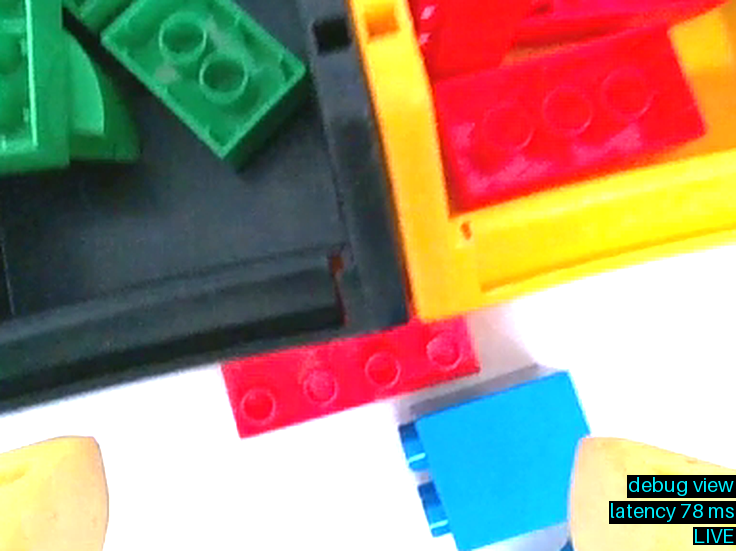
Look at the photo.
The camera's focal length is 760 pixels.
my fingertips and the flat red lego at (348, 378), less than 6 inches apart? yes
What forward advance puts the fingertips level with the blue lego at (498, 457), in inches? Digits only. 2.4
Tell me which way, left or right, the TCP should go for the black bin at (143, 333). left
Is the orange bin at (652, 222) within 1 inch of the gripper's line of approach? no
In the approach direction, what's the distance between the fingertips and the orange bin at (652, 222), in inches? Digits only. 3.3
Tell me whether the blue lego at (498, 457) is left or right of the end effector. right
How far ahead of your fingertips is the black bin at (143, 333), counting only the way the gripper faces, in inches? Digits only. 2.9
